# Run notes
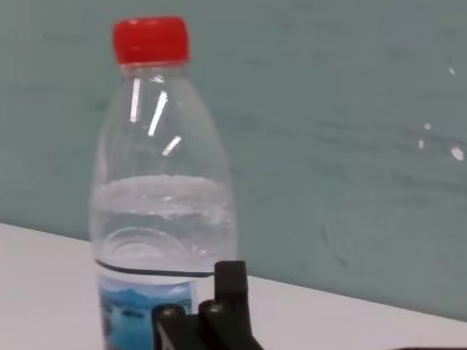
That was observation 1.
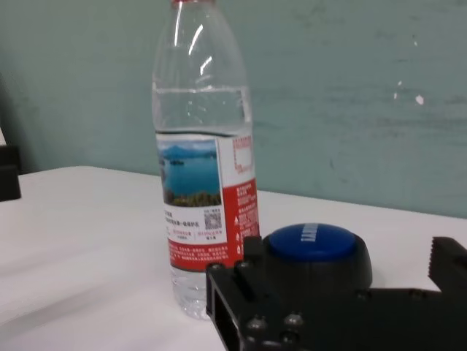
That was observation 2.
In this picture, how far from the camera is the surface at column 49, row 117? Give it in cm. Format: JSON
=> {"result_cm": 103.5}
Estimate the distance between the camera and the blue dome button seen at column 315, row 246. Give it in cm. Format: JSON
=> {"result_cm": 31.1}
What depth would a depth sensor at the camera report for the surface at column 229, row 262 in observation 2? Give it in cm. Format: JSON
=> {"result_cm": 27.9}
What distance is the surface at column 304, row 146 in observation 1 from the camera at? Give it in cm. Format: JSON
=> {"result_cm": 60.0}
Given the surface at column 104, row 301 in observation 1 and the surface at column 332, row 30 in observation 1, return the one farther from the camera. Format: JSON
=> {"result": "surface at column 332, row 30 in observation 1"}
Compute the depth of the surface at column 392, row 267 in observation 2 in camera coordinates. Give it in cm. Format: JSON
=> {"result_cm": 36.3}
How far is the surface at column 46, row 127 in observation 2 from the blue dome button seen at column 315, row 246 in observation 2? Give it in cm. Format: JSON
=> {"result_cm": 91.8}
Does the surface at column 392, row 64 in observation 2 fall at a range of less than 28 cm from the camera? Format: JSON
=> {"result": false}
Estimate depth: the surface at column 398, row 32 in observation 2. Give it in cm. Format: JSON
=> {"result_cm": 47.1}
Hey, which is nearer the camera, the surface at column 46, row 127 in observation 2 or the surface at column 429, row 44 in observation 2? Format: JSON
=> {"result": "surface at column 429, row 44 in observation 2"}
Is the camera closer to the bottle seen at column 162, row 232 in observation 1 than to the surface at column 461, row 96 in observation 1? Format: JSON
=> {"result": true}
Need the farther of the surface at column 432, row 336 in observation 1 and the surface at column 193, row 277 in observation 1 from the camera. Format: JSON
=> {"result": "surface at column 432, row 336 in observation 1"}
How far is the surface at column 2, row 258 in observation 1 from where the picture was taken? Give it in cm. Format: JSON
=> {"result_cm": 72.4}
